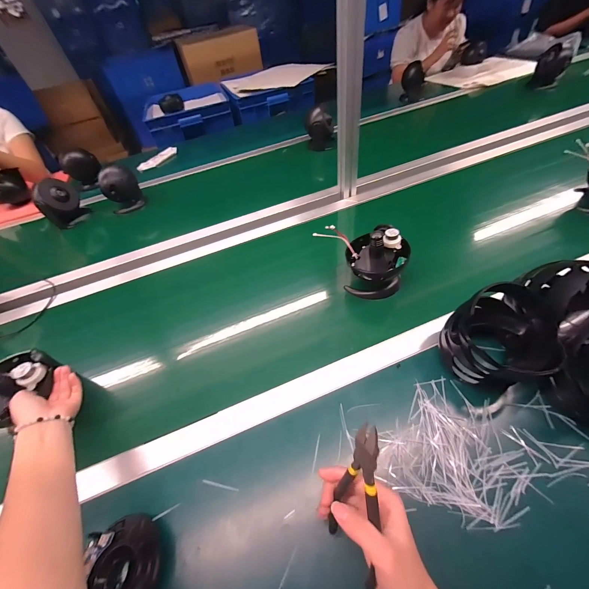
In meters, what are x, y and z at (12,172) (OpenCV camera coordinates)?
(-1.078, -0.467, 1.016)

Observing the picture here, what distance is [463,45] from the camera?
1.417 m

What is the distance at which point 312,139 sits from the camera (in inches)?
39.49

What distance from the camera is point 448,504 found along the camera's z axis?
0.313 metres

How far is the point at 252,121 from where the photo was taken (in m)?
1.397

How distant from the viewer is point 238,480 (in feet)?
1.168

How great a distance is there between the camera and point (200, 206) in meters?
1.130

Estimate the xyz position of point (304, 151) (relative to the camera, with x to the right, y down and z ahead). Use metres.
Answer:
(0.041, -0.597, 1.109)

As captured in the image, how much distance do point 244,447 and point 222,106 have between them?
1531 millimetres

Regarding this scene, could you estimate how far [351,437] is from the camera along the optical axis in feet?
1.220

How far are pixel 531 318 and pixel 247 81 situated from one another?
1699mm

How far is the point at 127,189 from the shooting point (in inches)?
34.62

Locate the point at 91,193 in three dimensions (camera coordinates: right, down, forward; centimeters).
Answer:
(-86.2, -43.0, 112.9)

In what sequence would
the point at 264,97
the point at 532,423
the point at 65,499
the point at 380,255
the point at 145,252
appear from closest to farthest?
the point at 65,499 < the point at 532,423 < the point at 380,255 < the point at 145,252 < the point at 264,97

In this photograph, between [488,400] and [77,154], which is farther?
[77,154]

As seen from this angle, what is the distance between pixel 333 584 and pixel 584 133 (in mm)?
1691

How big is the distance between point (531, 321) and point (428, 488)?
10.14 inches

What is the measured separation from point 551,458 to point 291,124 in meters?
1.654

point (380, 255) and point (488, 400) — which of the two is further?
point (380, 255)

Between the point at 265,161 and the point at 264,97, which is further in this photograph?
the point at 264,97

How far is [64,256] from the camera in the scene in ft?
3.863

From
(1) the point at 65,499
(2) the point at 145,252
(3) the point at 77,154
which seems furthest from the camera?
(3) the point at 77,154

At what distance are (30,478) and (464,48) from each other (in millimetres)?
2208
